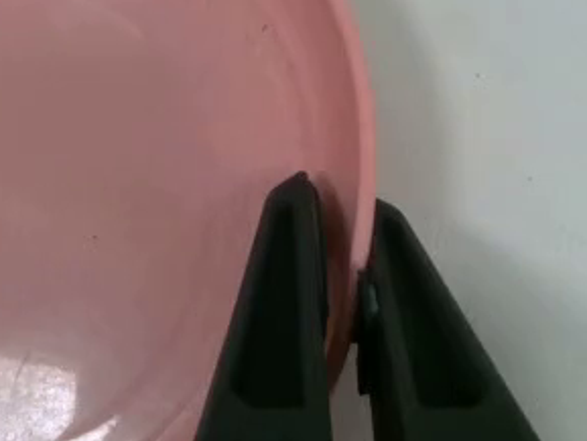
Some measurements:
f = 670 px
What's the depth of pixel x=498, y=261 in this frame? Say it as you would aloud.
fourteen centimetres

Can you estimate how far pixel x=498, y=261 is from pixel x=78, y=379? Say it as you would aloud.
nine centimetres

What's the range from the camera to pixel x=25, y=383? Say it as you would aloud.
fourteen centimetres

